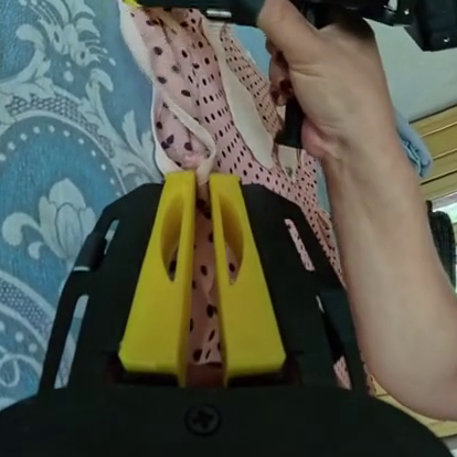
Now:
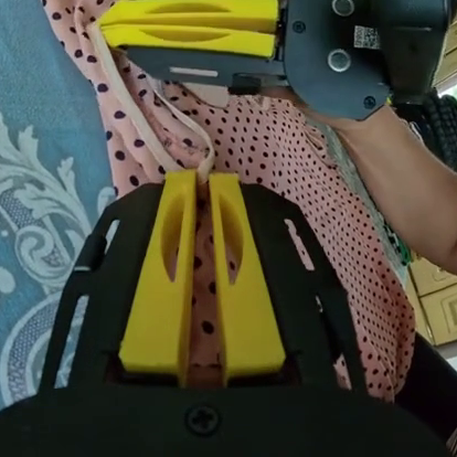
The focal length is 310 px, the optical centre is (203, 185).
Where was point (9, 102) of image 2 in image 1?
[139, 104]
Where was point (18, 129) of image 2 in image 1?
[142, 130]
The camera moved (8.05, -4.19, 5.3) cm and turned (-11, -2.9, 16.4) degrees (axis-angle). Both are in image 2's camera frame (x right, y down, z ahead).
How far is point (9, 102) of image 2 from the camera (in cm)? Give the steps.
In image 1: (139, 104)
Lens distortion: too large to triangulate
Depth ≈ 21.0 cm
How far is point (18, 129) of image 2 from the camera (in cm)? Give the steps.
In image 1: (142, 130)
Lens distortion: too large to triangulate
Depth ≈ 20.7 cm
